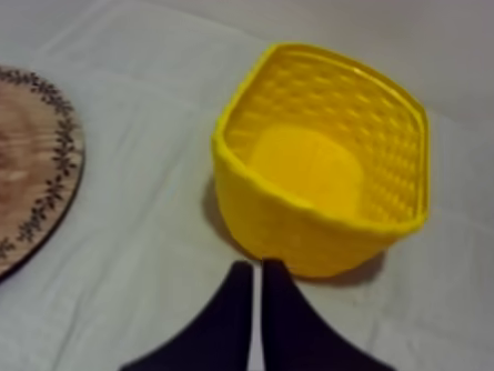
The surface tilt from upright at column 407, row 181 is 13°.
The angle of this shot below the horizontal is 49°.
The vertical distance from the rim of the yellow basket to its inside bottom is 10.5cm.
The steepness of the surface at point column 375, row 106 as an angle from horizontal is 81°.
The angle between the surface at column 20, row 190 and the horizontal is 13°.
